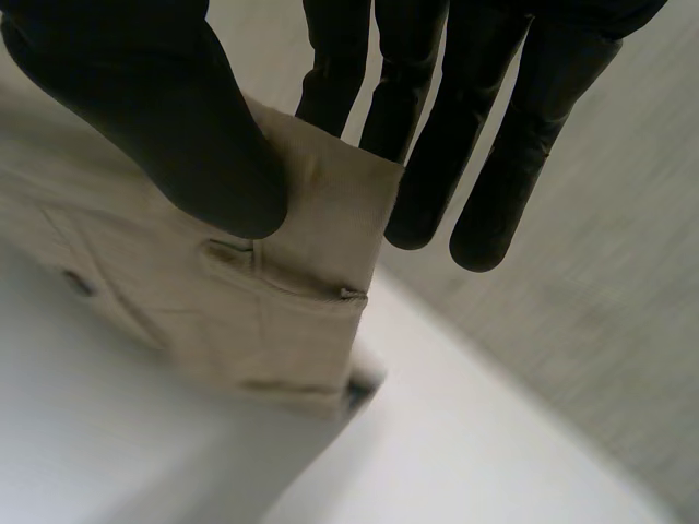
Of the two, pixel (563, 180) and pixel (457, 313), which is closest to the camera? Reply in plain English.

Pixel (563, 180) is closer.

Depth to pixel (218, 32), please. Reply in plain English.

The depth is 844 millimeters.

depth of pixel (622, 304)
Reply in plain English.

Estimated at 605 millimeters.

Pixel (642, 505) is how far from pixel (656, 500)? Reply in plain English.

Roughly 61 millimeters.

